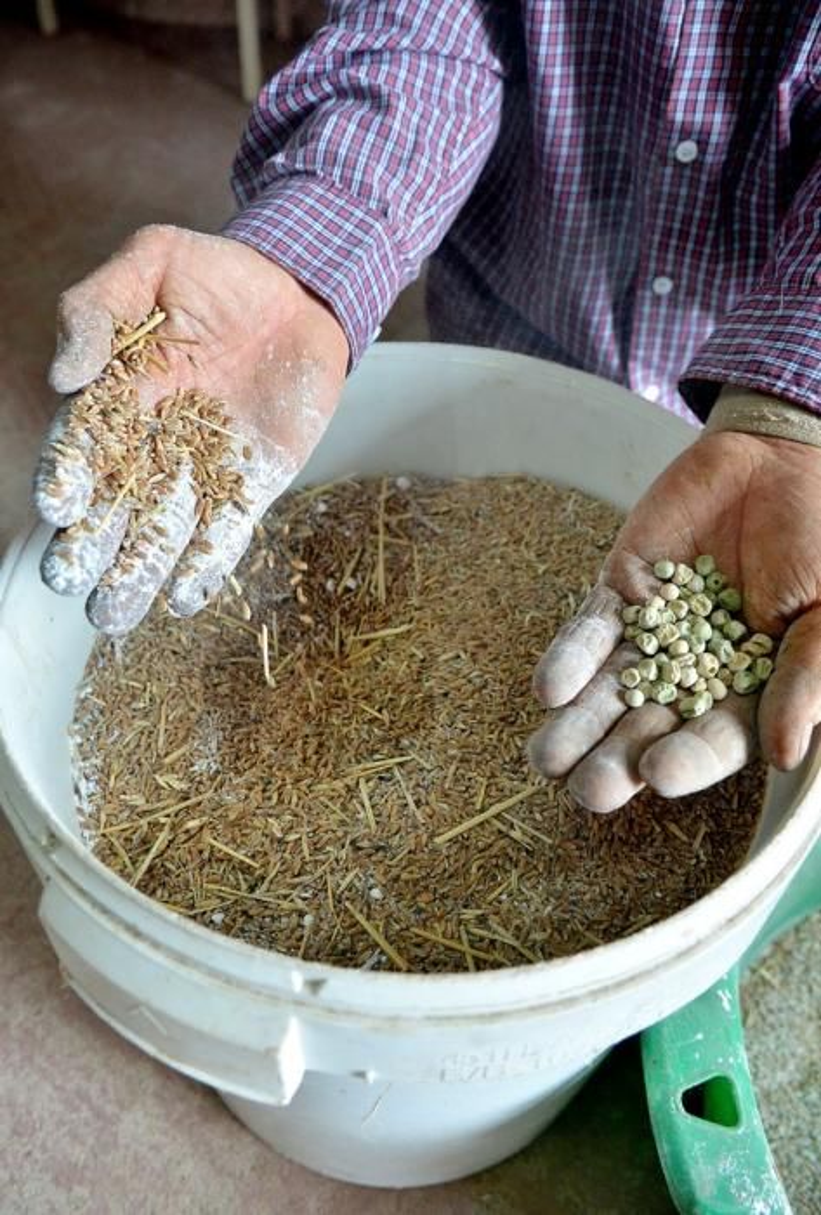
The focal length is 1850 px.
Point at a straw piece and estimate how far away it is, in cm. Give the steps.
Location: (485, 814)
Endpoints: (434, 842), (538, 787)
Size in pixels = √((538 − 434)² + (842 − 787)²) = 118 px
Real size ≈ 4.8 cm
Depth = focal length × real size ÷ size in pixels = 1850 × 4.8 ÷ 118 = 75.3 cm
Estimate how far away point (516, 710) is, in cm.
79.1
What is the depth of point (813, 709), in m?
0.67
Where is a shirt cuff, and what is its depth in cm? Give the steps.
Location: (327, 250)
Endpoints: (261, 191), (389, 306)
Size in pixels = √((389 − 261)² + (306 − 191)²) = 172 px
Real size ≈ 7.6 cm
Depth = focal length × real size ÷ size in pixels = 1850 × 7.6 ÷ 172 = 81.7 cm
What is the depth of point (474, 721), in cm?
78.9
